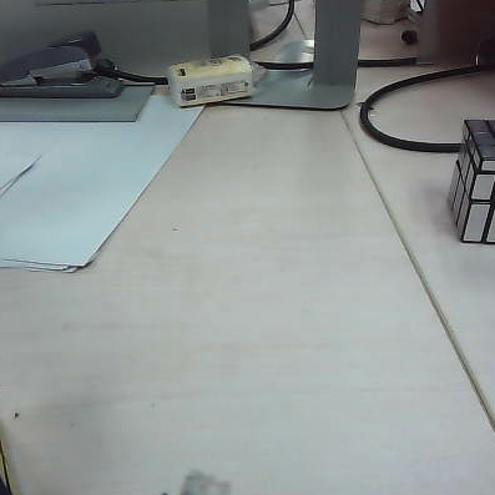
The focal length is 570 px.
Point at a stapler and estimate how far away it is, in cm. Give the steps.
Position in the image: (59, 70)
Edge pixels: (55, 43), (55, 97)
Span in the image = 97 − 43 = 54 px
True span ≈ 5.2 cm
Depth = focal length × true span ÷ span in the image = 570 × 5.2 ÷ 54 = 54.9 cm
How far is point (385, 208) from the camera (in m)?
0.391
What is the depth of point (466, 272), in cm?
32.8
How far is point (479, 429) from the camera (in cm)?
24.2
